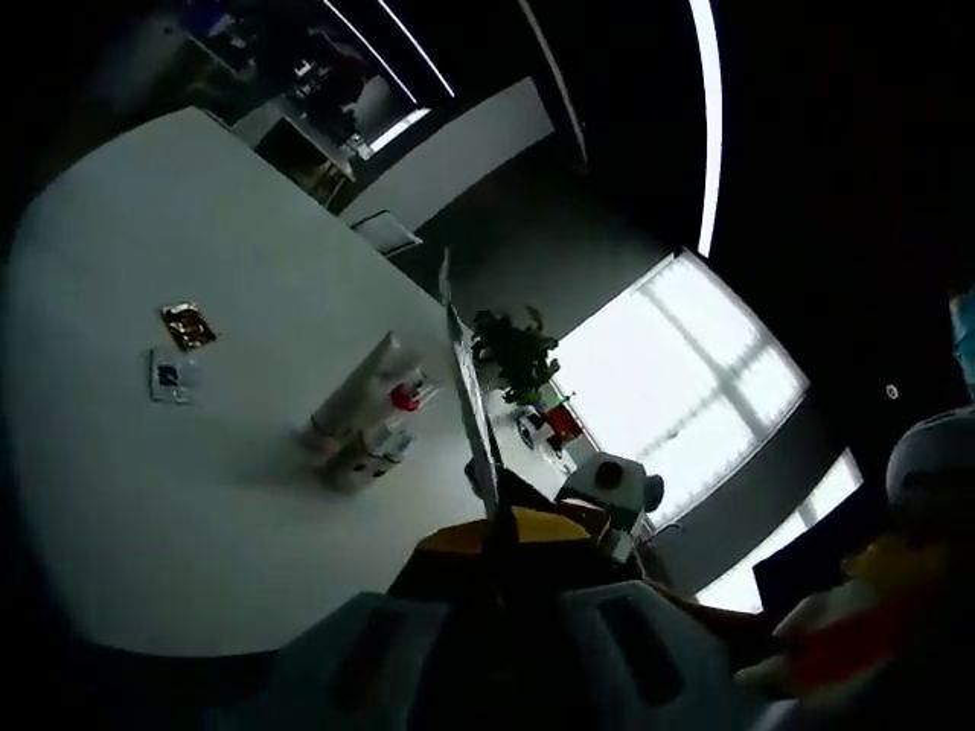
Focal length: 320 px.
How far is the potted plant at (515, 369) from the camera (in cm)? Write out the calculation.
Actual size ≈ 30.2 cm
Endpoints: (513, 321), (518, 403)
Size in pixels = √((518 − 513)² + (403 − 321)²) = 82 px
Depth = focal length × actual size ÷ size in pixels = 320 × 30.2 ÷ 82 = 117.9 cm
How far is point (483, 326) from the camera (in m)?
1.189
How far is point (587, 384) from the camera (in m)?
2.586
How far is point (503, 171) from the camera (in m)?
3.597
